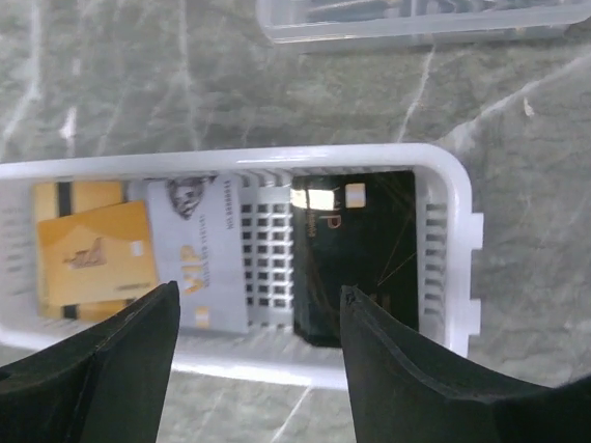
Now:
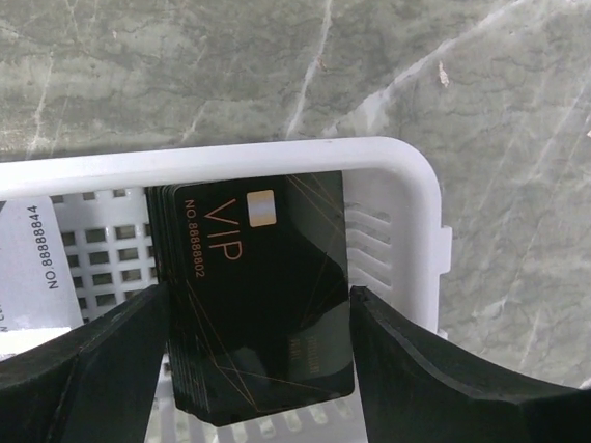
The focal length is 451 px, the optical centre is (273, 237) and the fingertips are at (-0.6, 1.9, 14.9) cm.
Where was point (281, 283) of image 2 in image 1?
[363, 246]
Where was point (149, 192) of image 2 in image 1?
[293, 181]
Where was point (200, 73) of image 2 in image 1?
[335, 112]
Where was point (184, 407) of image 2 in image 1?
[296, 331]
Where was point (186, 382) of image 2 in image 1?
[298, 313]
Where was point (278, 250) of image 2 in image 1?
[364, 225]
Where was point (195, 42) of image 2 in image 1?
[334, 94]
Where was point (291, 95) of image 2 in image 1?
[396, 126]
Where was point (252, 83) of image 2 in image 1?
[368, 118]
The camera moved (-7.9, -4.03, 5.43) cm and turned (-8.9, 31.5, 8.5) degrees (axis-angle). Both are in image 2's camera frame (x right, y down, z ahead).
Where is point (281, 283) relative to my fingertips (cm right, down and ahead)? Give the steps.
Same point in image 1: (363, 246)
Lens distortion: small
With the camera's turn undone = (363, 246) rotated by (8.9, -31.5, -8.5) degrees = (102, 178)
Shift in x = 102 - 281 = -179 px
Pixels from centre = 102 - 273 = -171 px
Depth = (focal length * move right - pixels from centre * move ahead) / shift = (451 * (-7.9) - (-171) * 5.43) / (-179) = (-3562.9 - (-928.53)) / (-179) = -2634.37 / (-179) = 14.7 cm
Right of the camera = (x - centre x) * depth / focal length = (281 - 273) * 14.7 / 451 = 0.3 cm
Down from the camera = (y - centre y) * depth / focal length = (283 - 237) * 14.7 / 451 = 1.5 cm
Offset = (right, down, depth) - fingertips = (0.3, 1.5, 14.7) - (-0.6, 1.9, 14.9) = (0.9, -0.4, -0.2) cm
Is that point where the fingertips would close? yes
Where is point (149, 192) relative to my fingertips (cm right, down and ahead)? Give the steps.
Same point in image 1: (293, 181)
Lens distortion: small
With the camera's turn undone = (293, 181) rotated by (8.9, -31.5, -8.5) degrees = (2, 110)
Shift in x = 2 - 149 = -147 px
Pixels from centre = 2 - 273 = -271 px
Depth = (focal length * move right - pixels from centre * move ahead) / shift = (451 * (-7.9) - (-271) * 5.43) / (-147) = (-3562.9 - (-1471.53)) / (-147) = -2091.37 / (-147) = 14.2 cm
Right of the camera = (x - centre x) * depth / focal length = (149 - 273) * 14.2 / 451 = -3.9 cm
Down from the camera = (y - centre y) * depth / focal length = (192 - 237) * 14.2 / 451 = -1.4 cm
Offset = (right, down, depth) - fingertips = (-3.9, -1.4, 14.2) - (-0.6, 1.9, 14.9) = (-3.3, -3.3, -0.7) cm
Is that point where the fingertips would close? no
